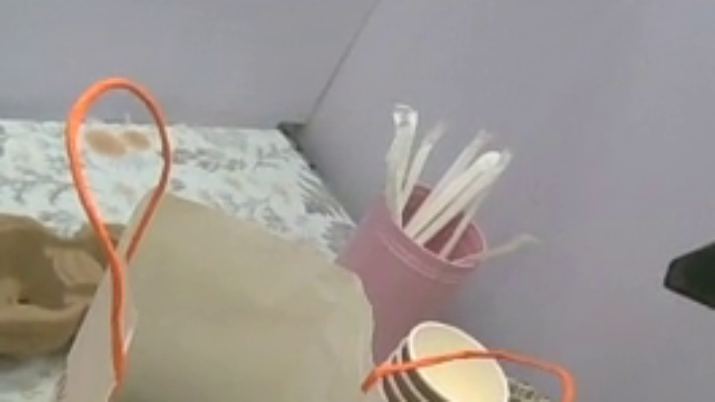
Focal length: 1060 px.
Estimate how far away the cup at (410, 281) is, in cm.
89.6
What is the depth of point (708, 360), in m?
0.949
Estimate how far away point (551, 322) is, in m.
1.050
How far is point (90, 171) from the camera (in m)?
0.961
